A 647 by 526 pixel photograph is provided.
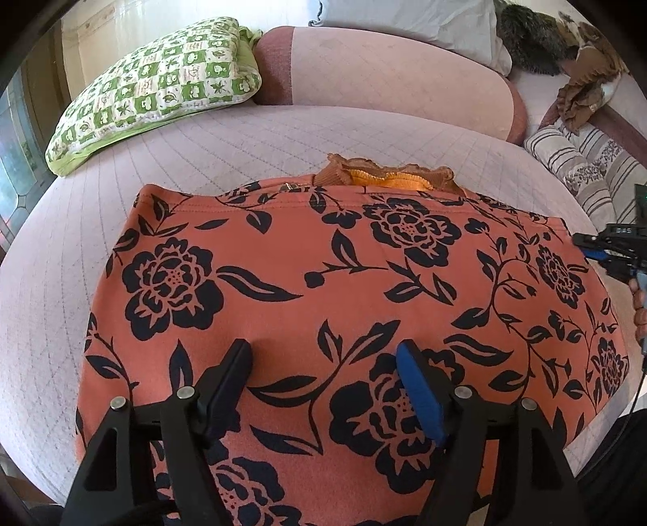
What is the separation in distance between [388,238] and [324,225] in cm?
4.6

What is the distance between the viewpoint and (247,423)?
9.2cm

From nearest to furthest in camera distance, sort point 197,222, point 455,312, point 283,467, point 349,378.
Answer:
point 283,467, point 349,378, point 455,312, point 197,222

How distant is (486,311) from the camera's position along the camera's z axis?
0.134 meters

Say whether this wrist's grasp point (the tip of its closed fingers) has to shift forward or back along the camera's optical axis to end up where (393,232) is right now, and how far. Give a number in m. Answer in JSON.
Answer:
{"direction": "forward", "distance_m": 0.042}

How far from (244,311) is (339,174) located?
0.510 ft

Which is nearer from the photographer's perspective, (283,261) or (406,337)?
(406,337)

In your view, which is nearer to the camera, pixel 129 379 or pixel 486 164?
pixel 129 379

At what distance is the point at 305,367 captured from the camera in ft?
0.362

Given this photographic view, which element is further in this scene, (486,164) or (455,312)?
(486,164)

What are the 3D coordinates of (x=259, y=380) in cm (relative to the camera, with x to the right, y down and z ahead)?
(-3.0, 4.7, 10.5)

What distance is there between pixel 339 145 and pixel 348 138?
1.24 inches

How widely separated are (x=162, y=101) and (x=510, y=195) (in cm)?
60.7

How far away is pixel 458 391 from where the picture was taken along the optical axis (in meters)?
0.073

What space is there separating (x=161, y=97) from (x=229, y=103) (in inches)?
5.60

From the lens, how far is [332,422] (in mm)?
96

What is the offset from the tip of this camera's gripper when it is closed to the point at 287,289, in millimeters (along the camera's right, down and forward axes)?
(-20, -29, 6)

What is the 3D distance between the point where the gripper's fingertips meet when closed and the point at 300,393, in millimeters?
34

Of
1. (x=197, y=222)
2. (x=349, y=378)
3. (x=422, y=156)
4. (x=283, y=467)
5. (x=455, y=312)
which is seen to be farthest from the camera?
(x=422, y=156)

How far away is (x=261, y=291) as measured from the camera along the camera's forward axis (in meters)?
0.135

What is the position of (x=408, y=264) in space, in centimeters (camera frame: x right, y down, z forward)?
(5.4, -0.9, 15.5)

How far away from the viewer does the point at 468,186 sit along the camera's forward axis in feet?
0.876

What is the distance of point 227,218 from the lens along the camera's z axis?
17.1 centimetres

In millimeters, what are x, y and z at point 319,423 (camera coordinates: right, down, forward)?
(-2, 63, 95)

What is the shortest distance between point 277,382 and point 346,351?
0.118 ft

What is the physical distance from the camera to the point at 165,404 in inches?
2.48

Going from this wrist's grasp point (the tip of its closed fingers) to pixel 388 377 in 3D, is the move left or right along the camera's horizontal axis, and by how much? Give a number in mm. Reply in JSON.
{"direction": "right", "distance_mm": 31}
